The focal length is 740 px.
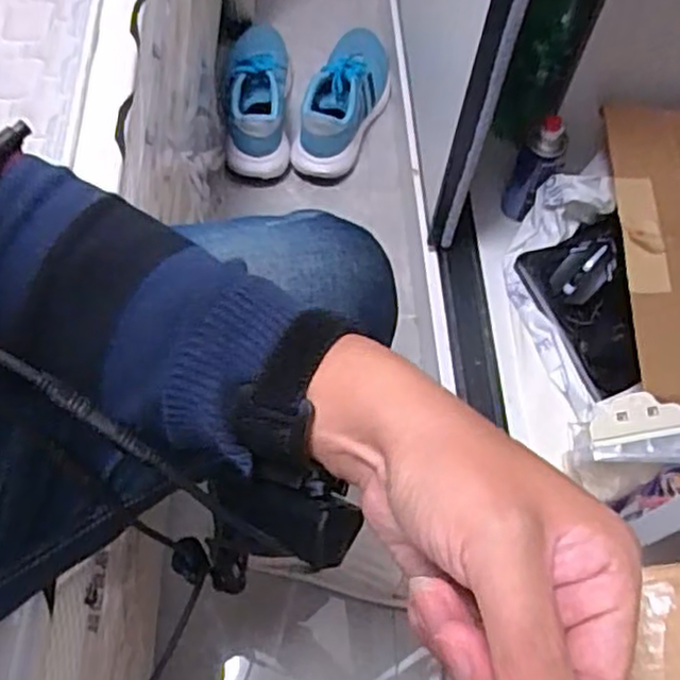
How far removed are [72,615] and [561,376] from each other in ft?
2.123

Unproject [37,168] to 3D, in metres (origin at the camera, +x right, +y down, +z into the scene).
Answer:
(-0.146, -0.083, 0.353)

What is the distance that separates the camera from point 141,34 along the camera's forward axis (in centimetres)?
69.3

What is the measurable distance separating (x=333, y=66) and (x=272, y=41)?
0.110 meters

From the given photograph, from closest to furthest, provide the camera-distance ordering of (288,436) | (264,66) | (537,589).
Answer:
1. (537,589)
2. (288,436)
3. (264,66)

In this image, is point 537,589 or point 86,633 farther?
point 86,633

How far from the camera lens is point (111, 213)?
35.2cm

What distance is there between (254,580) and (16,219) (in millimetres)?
660

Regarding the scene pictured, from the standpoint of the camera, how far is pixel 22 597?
43.5cm

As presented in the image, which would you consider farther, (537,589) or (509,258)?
(509,258)

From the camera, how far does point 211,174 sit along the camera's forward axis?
113.4 centimetres

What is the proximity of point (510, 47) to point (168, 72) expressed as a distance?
33.5cm

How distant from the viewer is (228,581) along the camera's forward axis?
2.037 feet

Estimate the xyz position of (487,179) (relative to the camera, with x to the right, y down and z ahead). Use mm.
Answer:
(202, -221, 1043)

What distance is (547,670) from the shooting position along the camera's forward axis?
0.742 feet

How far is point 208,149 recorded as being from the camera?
110.5cm

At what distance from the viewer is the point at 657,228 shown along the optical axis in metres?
0.865

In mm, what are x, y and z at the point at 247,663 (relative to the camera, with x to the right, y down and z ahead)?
(-112, 391, 865)

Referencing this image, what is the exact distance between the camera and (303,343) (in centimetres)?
31.7

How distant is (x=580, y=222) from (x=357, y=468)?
765mm

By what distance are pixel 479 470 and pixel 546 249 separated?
0.764 metres

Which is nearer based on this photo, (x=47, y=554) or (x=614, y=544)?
(x=614, y=544)

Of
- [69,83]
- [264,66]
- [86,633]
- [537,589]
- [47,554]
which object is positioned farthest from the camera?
[264,66]
